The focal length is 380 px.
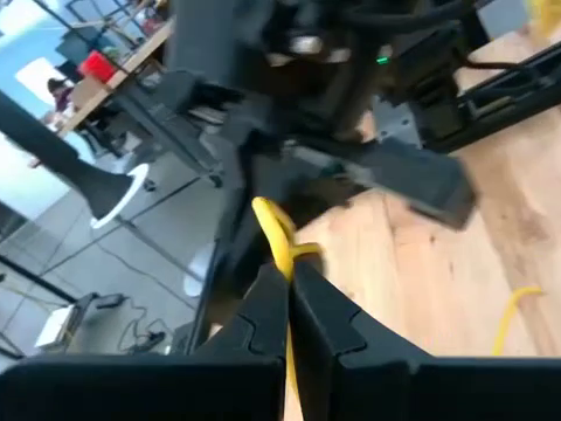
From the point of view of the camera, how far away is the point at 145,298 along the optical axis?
233.5cm

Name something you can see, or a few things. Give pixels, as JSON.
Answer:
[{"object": "yellow cord", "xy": [276, 234]}]

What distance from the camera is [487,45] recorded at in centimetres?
53.2

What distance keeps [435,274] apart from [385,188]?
0.830 feet

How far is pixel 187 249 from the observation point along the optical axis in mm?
2415

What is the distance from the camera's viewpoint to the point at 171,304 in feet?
6.890

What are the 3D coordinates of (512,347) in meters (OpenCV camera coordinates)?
(0.170, 0.101, 0.287)

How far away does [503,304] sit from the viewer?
311 millimetres

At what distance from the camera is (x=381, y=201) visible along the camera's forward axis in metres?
0.472

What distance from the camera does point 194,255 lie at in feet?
7.489

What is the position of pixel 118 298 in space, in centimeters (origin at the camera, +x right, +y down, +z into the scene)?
(-112.5, 61.2, 254.1)

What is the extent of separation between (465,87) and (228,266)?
1.382ft

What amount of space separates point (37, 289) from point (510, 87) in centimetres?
323.2

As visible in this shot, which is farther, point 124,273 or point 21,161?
point 21,161

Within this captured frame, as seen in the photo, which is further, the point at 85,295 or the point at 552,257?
the point at 85,295

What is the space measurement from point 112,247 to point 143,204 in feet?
1.653

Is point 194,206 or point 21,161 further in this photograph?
point 21,161

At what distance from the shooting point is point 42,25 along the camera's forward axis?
13.840ft
